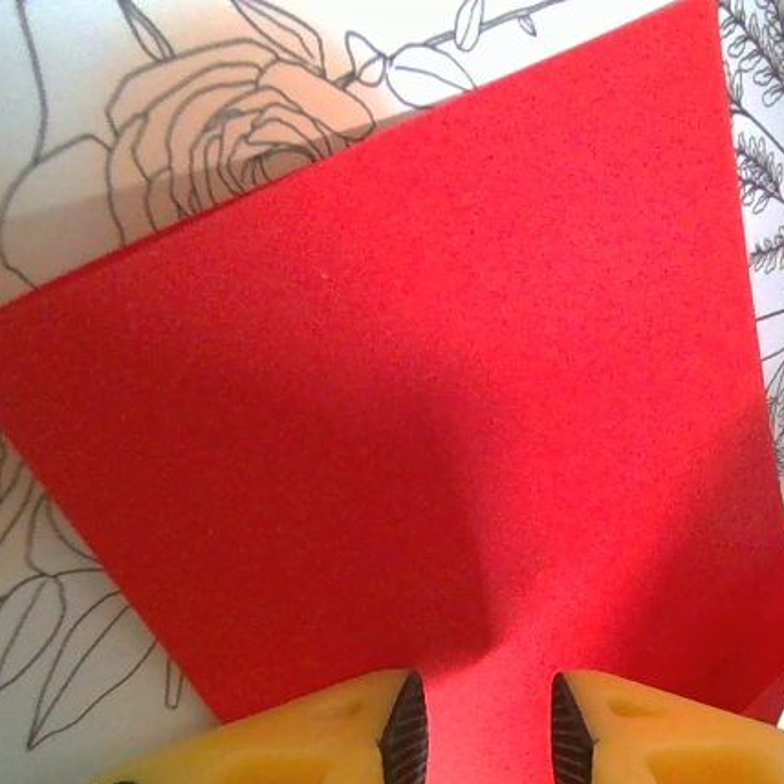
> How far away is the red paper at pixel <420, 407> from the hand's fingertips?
4.1cm
